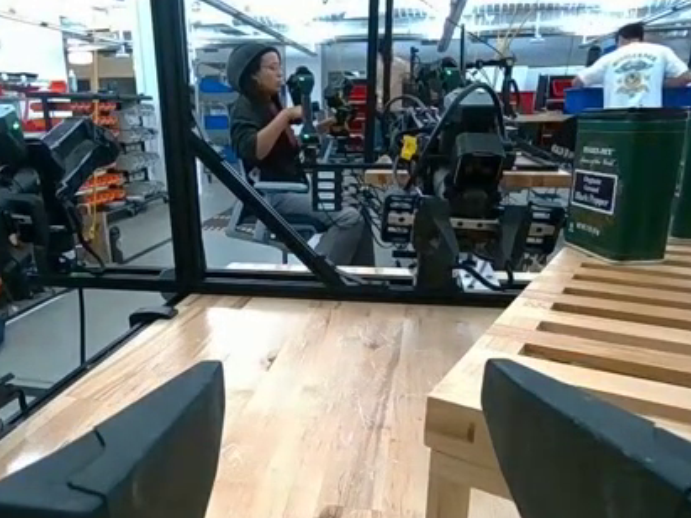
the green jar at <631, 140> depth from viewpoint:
27.8 cm
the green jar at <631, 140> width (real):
5.3 cm
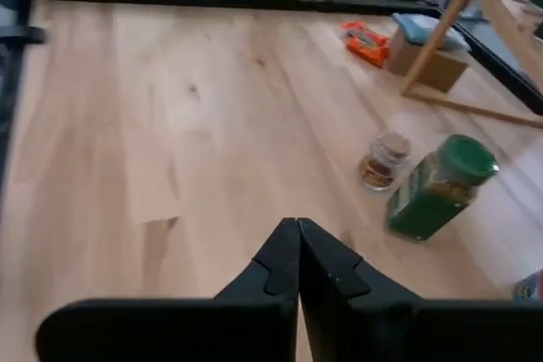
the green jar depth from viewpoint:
26.8 cm
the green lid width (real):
4.2 cm
